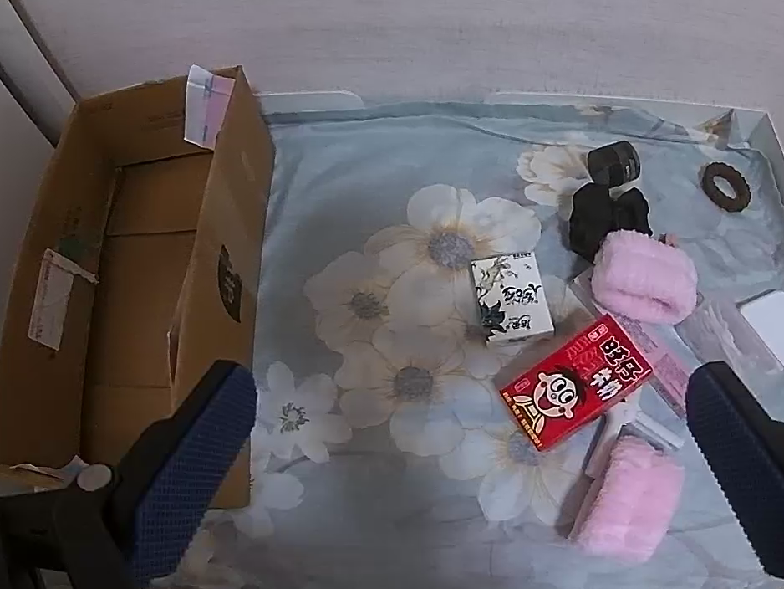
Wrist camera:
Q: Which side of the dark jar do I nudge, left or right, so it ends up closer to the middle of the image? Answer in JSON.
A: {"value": "right"}
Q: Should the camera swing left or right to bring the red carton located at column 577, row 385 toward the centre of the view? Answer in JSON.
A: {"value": "right"}
